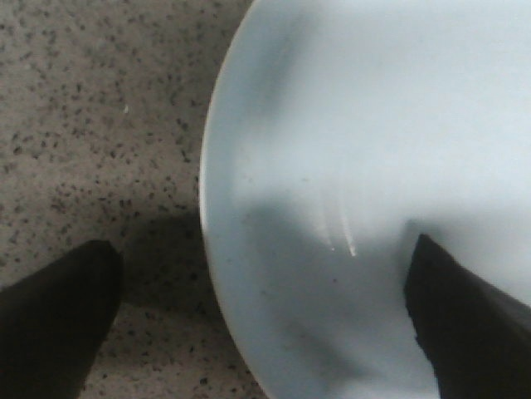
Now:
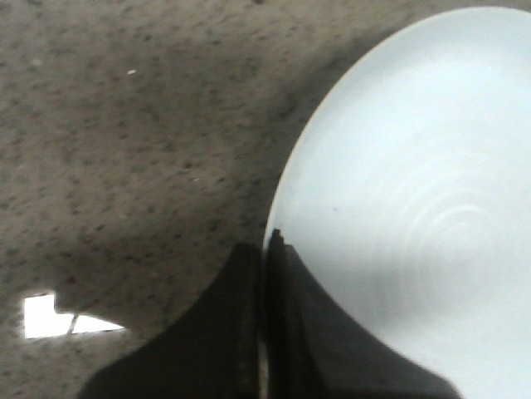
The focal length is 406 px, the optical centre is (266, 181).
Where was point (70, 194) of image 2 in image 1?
[179, 138]
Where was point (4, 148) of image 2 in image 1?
[108, 88]
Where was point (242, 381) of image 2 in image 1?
on the gripper
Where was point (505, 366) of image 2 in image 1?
out of view
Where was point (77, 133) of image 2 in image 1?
[183, 68]
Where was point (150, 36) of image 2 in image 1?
out of view
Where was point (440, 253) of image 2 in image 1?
out of view
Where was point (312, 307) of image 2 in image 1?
on the gripper
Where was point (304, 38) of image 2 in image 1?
out of view
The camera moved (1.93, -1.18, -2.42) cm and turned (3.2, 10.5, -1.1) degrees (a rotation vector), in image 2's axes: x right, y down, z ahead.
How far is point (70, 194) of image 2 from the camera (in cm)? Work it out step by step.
Same point in image 1: (179, 138)
Lens distortion: small
With the camera's turn undone = (179, 138) rotated by (-3.2, -10.5, 1.1) degrees = (98, 157)
Disparity in y = 157 - 194 = -37 px
Pixels from centre = 157 - 181 = -24 px
Depth = (focal length × move down - pixels from centre × move ahead) / disparity = (406 × (-1.18) - (-24) × (-2.42)) / (-37) = (-479.08 - 58.08) / (-37) = -537.16 / (-37) = 14.5 cm
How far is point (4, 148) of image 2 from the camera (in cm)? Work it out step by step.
Same point in image 1: (108, 88)
Lens distortion: small
With the camera's turn undone = (108, 88) rotated by (-3.2, -10.5, 1.1) degrees = (19, 100)
Disparity in y = 100 - 148 = -48 px
Pixels from centre = 100 - 181 = -81 px
Depth = (focal length × move down - pixels from centre × move ahead) / disparity = (406 × (-1.18) - (-81) × (-2.42)) / (-48) = (-479.08 - 196.02) / (-48) = -675.1 / (-48) = 14.1 cm
